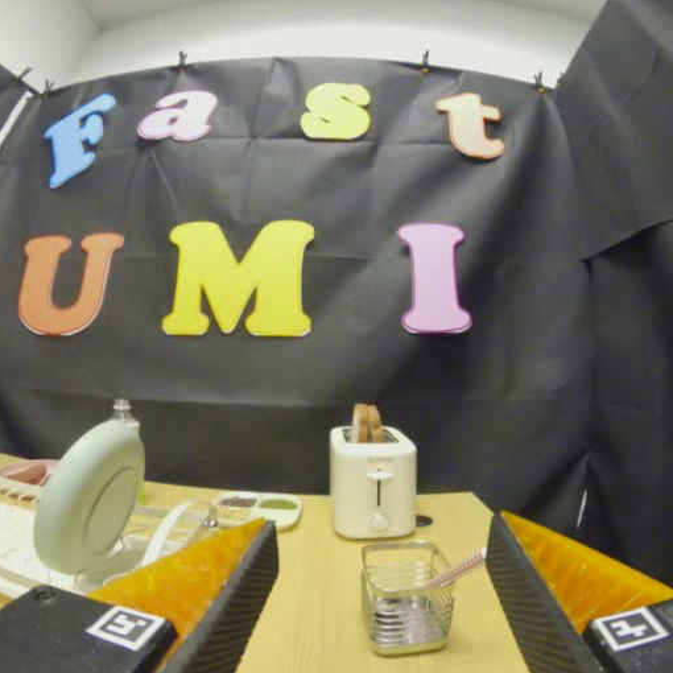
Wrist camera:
**Question:** Determine the physical width of the white toaster near [372, 480]. I need it in centimeters.
**Answer:** 12.3 centimetres

**Question:** Camera-to-pale green plate near [90, 498] range? I need it in centimeters.
**Answer:** 29.3 centimetres

**Question:** Range to the white toaster near [372, 480]? I need it in centimeters.
**Answer:** 57.1 centimetres

